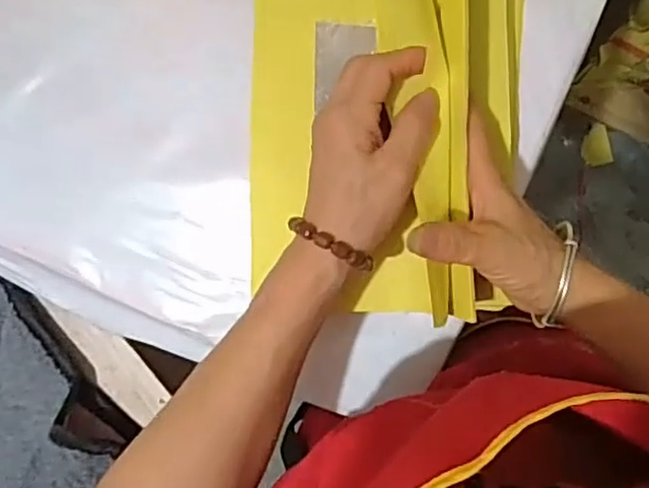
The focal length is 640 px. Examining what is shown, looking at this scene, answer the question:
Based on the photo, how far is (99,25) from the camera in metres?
0.462

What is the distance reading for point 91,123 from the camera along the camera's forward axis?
1.525 feet

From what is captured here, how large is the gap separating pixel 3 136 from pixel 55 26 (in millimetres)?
85

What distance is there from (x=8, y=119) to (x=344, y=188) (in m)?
0.275

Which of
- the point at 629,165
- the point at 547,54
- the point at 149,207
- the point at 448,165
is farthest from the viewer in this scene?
the point at 629,165

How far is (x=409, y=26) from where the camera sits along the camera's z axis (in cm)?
34.2

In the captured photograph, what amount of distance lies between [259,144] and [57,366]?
39.0cm

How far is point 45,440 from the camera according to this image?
2.137ft

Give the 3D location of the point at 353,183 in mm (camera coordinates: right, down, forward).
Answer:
(15, -31, 322)

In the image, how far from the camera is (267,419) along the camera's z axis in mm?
337

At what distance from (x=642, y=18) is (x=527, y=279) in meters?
0.641

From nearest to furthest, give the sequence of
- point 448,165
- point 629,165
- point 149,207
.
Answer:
point 448,165 < point 149,207 < point 629,165

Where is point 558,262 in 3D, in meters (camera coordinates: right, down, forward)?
(0.123, 0.010, 0.326)

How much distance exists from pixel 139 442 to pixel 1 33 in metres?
0.311

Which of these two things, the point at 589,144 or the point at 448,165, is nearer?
the point at 448,165

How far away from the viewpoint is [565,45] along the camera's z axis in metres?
0.414

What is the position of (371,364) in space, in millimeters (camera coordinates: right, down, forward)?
(33, 80, 435)

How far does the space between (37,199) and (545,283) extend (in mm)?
353

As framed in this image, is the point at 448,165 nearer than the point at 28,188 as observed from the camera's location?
Yes

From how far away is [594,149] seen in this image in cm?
127.2

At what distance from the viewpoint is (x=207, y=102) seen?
1.508ft

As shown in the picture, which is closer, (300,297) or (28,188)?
(300,297)

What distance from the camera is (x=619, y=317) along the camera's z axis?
32.1cm
